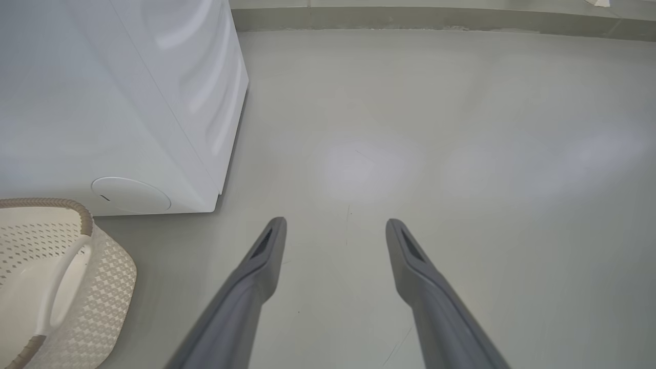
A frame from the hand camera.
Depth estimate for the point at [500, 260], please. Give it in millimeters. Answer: Estimated at 359 millimeters.
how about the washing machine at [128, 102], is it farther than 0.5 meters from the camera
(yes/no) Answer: no
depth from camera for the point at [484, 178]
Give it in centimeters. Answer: Estimated at 44.7 centimeters.
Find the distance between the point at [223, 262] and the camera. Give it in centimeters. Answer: I'd say 37.6 centimeters.
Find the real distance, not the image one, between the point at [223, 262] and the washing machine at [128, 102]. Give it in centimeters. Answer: Close to 24.3 centimeters.
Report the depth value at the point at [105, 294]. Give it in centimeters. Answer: About 29.4 centimeters.
